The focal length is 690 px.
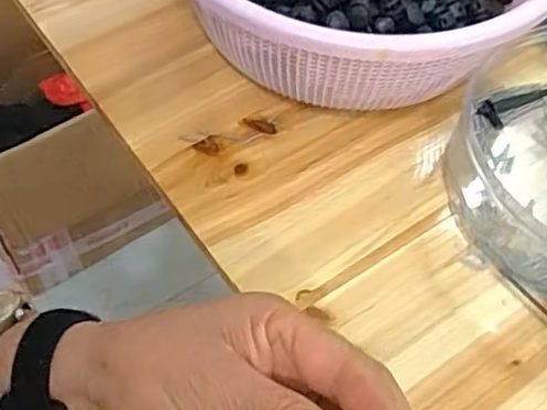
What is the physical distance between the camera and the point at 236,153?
470 millimetres

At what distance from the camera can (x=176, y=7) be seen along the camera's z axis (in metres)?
0.547

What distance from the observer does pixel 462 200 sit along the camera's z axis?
1.487ft

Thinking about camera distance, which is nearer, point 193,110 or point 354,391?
point 354,391

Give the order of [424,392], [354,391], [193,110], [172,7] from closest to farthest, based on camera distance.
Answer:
[354,391] → [424,392] → [193,110] → [172,7]

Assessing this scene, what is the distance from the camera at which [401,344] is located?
0.394 m

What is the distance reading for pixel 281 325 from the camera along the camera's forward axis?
0.257 metres

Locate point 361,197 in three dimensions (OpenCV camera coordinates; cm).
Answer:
(5.8, -0.5, 45.4)

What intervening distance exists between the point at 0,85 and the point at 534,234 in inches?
45.80

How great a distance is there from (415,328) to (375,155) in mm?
129

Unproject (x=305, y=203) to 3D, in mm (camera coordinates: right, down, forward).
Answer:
(21, -1, 449)

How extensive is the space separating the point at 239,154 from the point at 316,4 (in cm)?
10.8

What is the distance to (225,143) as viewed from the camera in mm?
474

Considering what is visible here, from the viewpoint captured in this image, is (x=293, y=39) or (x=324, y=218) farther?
(x=324, y=218)

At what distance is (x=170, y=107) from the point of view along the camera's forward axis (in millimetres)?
492

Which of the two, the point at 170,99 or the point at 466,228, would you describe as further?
the point at 170,99

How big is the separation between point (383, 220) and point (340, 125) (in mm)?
82

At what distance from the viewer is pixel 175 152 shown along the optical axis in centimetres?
46.7

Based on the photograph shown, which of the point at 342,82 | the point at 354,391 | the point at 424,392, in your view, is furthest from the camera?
the point at 342,82

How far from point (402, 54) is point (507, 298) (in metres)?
0.158

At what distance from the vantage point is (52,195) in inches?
40.83

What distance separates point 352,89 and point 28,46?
102.7cm

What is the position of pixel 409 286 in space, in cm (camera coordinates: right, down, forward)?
(8.3, 5.0, 41.9)
